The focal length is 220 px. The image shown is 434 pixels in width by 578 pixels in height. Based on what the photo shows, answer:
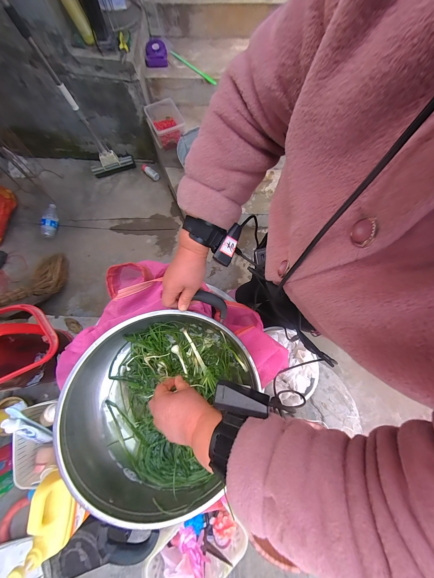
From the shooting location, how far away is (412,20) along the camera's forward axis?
11.7 cm

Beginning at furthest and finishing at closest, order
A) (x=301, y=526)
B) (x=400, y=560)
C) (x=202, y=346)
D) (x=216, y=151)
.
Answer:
(x=202, y=346), (x=216, y=151), (x=301, y=526), (x=400, y=560)

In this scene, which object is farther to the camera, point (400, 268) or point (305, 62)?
point (305, 62)

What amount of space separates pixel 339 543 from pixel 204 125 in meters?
0.432

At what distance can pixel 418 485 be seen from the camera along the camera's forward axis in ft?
0.473

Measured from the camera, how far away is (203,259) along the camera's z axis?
0.352m

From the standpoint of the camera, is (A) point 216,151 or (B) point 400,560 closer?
(B) point 400,560

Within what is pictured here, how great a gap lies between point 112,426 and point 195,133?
4.007ft

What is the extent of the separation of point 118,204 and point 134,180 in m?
0.203

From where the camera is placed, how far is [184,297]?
1.226ft

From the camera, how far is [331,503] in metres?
0.173

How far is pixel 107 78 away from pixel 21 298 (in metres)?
1.096

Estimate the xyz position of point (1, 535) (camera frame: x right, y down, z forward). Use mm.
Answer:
(-576, 660, 575)

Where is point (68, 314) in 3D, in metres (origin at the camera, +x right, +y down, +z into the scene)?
(-0.809, 0.137, 1.173)

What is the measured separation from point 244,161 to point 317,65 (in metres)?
0.126

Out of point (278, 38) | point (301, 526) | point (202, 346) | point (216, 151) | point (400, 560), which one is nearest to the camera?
point (400, 560)

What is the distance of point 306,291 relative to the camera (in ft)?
0.747

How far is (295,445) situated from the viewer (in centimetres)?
21.2

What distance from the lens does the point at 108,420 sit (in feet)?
1.385

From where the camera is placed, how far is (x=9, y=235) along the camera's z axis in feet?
4.143

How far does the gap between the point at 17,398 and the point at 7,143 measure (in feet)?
4.280

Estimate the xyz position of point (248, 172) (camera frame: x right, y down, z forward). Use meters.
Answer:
(0.043, -0.158, 0.291)

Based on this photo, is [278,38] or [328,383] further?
[328,383]
